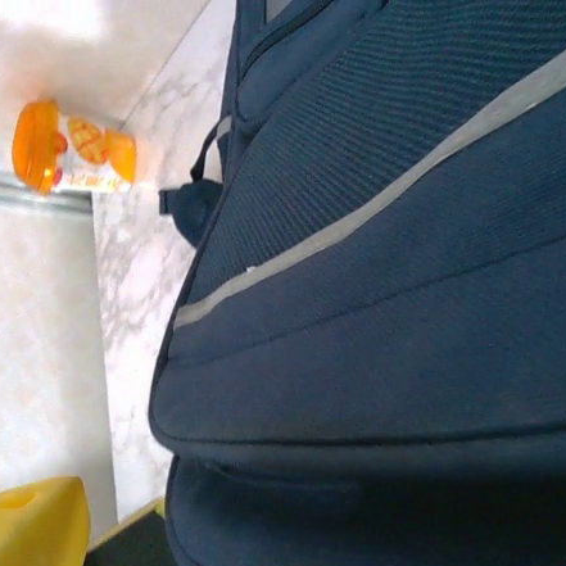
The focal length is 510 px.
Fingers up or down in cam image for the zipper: up
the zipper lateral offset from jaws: left 0.6 cm
